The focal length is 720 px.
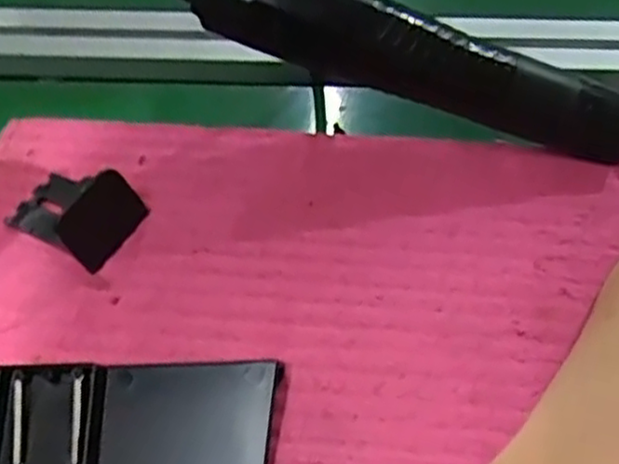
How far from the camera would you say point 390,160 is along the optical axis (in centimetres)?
34.5

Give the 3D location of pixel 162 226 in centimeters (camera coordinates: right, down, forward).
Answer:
(-6.6, -0.2, 34.1)

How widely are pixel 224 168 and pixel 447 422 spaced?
164 mm

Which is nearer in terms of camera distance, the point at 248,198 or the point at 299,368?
the point at 299,368

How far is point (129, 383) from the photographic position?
0.919 feet

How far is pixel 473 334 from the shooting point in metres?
0.286

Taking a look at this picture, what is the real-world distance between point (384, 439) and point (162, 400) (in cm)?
8.5

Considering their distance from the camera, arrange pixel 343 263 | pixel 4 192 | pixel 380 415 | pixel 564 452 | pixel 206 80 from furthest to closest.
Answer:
pixel 206 80, pixel 4 192, pixel 343 263, pixel 380 415, pixel 564 452

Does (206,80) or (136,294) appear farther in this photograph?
(206,80)

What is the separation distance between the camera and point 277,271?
1.044 feet

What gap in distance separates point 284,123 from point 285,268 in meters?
0.114

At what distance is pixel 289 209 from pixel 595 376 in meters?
0.165

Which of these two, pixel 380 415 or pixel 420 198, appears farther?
pixel 420 198

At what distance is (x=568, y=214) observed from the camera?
314mm

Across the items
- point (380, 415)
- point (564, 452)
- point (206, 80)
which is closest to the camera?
point (564, 452)

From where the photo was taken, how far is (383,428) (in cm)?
26.9

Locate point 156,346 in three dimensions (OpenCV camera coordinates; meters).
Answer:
(-0.062, 0.048, 0.304)

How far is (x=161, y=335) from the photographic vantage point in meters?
0.306

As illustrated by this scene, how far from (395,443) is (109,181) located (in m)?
0.166

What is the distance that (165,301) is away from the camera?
31.6 cm

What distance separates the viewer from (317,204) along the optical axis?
0.338 metres

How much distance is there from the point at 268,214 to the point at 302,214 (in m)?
0.015

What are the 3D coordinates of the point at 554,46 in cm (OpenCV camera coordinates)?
(13.3, -10.1, 38.6)
